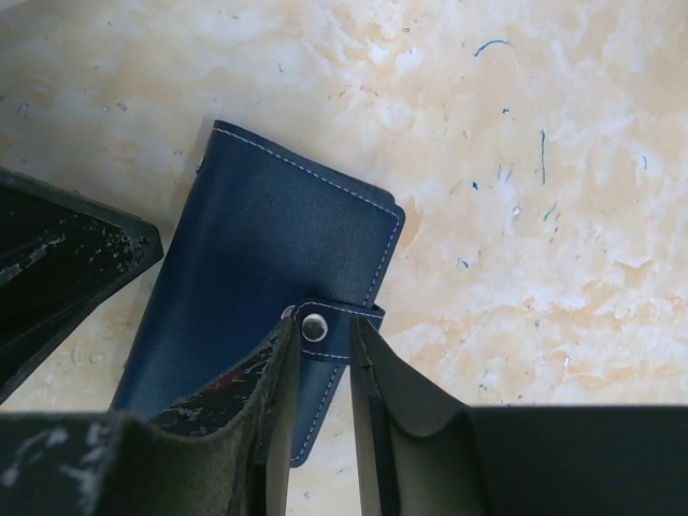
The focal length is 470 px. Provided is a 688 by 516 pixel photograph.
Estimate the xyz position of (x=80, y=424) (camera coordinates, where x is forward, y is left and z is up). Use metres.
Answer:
(0.033, 0.019, -0.012)

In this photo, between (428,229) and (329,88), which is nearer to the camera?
(329,88)

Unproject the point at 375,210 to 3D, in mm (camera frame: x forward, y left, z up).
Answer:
(170, -11, 17)

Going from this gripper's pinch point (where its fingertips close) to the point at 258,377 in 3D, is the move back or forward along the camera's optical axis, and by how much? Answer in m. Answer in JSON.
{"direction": "back", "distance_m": 0.055}

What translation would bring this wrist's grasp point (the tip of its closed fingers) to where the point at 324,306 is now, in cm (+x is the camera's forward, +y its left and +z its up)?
(1.6, 0.1, 0.4)

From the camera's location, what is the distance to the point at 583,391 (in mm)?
243

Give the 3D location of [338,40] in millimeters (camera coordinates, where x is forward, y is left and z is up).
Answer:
(174, 2, 81)

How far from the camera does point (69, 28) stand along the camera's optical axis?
0.470 feet

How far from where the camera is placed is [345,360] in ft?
0.557

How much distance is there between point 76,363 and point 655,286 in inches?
10.97

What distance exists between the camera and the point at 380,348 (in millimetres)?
113

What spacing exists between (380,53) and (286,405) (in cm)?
13.6

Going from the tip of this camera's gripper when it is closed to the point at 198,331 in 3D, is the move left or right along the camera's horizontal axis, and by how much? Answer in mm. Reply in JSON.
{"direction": "left", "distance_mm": 44}

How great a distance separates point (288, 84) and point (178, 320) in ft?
0.304

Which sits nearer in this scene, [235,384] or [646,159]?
[235,384]

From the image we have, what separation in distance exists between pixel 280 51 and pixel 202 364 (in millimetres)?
115

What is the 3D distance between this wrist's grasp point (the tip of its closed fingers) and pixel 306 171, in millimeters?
53

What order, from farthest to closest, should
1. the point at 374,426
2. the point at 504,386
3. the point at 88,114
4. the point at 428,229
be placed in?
the point at 504,386 → the point at 428,229 → the point at 88,114 → the point at 374,426

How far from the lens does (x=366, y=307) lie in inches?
6.79

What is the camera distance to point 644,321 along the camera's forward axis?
0.253 m

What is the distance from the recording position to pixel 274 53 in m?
0.166

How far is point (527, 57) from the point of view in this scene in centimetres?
20.4

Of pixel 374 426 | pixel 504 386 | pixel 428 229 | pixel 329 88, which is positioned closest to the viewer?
pixel 374 426

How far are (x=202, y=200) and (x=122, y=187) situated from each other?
0.029m

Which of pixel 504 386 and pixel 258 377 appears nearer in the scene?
pixel 258 377

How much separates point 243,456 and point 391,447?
20mm

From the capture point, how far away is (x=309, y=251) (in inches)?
6.45
